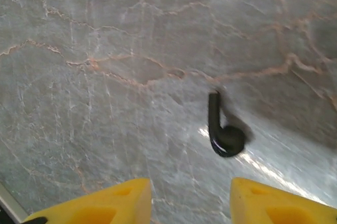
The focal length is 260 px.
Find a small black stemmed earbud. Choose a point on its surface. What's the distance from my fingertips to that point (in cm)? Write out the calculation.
Where the fingertips would meet: at (190, 189), depth ≈ 9.3 cm
Small black stemmed earbud: at (225, 134), depth ≈ 12.5 cm
Ahead = object depth − fingertip depth = 12.5 − 9.3 = 3.2 cm
Right of the fingertips ≈ 1.7 cm
Down from the fingertips ≈ -1.5 cm
Distance = √(ahead² + right² + down²) = √(3.2² + 1.7² + (-1.5)²) = 3.9 cm
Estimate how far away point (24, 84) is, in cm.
22.0
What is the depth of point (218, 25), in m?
0.124
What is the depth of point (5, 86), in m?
0.236
